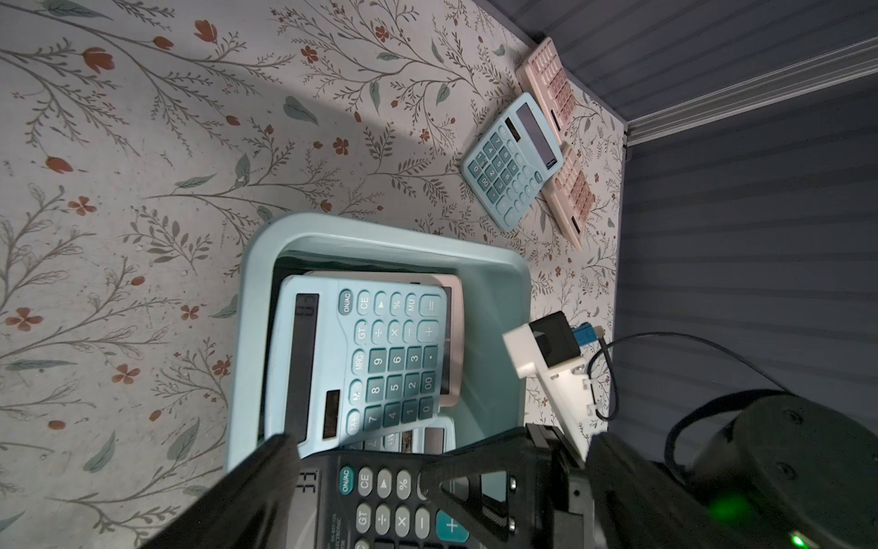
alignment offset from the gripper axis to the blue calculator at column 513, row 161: right 11 cm, up 3 cm
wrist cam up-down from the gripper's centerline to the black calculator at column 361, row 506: down 13 cm
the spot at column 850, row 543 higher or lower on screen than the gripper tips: lower
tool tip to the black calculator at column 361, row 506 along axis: 6 cm
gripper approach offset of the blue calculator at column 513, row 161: 39 cm
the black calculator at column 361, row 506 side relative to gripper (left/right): left
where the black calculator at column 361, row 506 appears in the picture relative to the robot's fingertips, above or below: below
